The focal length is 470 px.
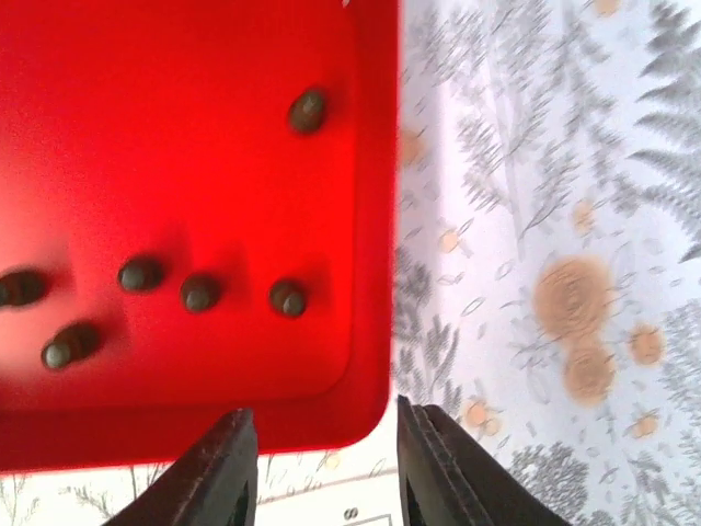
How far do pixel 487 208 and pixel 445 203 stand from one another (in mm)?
23

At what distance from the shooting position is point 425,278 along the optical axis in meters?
0.23

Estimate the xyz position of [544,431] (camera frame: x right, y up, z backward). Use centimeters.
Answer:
(10.2, -8.9, -25.1)

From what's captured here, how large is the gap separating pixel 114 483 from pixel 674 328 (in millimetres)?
297

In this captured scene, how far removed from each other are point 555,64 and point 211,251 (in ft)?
0.63

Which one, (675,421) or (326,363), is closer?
(326,363)

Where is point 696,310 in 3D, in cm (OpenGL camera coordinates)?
(19.5, -2.7, -27.2)

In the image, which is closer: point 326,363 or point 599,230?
point 326,363

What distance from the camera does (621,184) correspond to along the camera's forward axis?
25.4cm

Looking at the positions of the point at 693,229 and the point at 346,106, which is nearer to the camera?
the point at 346,106

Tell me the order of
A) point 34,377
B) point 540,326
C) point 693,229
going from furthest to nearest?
point 693,229
point 540,326
point 34,377

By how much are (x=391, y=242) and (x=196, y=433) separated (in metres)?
0.11

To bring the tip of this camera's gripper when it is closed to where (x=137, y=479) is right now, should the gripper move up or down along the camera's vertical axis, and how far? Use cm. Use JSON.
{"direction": "down", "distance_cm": 5.9}

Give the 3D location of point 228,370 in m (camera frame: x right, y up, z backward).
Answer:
(-0.053, -0.047, -0.202)

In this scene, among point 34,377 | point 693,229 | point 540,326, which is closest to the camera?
point 34,377

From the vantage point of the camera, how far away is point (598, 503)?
0.863 ft

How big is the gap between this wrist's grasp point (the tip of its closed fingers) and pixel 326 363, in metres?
0.12

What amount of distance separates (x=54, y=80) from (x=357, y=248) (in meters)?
0.14

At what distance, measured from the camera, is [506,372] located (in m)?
0.24

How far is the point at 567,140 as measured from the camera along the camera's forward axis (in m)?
0.24

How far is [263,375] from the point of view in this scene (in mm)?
206

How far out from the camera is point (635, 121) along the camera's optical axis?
254 mm

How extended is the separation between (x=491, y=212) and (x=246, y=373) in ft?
0.46

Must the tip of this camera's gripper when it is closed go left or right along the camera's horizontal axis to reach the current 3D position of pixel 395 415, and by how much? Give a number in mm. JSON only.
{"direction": "right", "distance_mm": 24}

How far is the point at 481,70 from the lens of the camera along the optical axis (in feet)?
0.75

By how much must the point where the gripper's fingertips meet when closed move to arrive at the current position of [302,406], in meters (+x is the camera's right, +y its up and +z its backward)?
(-0.018, -0.029, -0.112)

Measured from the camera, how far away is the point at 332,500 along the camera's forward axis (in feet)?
0.72
